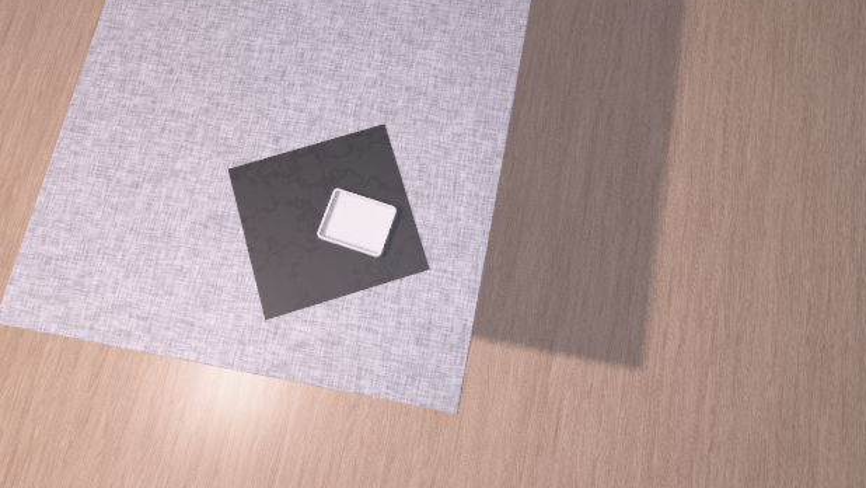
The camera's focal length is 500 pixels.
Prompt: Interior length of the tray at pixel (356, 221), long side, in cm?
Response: about 11.5 centimeters

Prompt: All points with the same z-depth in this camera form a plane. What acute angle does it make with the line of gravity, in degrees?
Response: about 79 deg

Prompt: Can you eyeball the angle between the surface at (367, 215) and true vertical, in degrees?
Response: about 90 deg

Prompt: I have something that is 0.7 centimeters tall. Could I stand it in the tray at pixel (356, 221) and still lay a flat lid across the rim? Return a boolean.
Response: true

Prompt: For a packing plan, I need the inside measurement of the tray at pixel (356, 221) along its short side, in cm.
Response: about 9.0 centimeters

